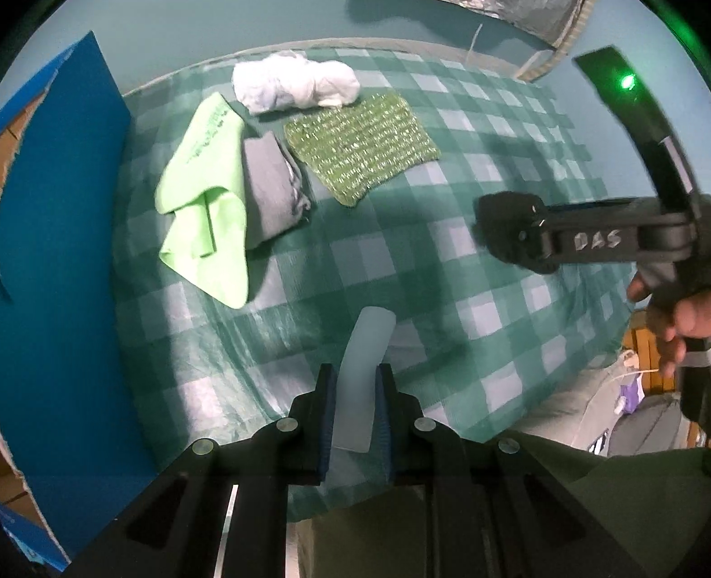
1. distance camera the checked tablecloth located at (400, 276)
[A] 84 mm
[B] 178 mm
B
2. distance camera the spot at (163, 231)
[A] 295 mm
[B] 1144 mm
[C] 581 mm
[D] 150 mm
D
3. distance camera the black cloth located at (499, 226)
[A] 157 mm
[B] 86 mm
A
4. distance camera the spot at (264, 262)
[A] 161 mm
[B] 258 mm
A
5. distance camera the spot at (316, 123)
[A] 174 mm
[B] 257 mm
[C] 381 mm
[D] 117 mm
A
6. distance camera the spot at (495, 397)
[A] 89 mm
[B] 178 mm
B
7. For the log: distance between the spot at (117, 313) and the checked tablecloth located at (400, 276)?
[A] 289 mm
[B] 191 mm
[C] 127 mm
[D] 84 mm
B
